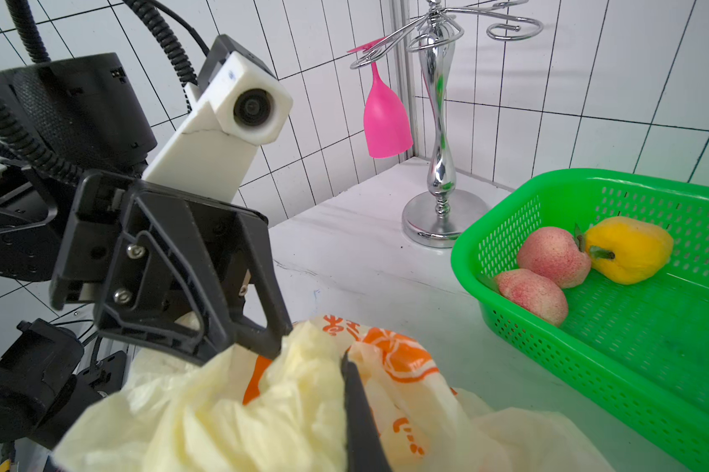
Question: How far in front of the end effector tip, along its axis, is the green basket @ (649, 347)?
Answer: 0.145 m

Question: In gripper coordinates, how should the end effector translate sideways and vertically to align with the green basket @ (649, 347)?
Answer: right: 0.319 m; down: 0.151 m

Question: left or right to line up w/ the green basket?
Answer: right

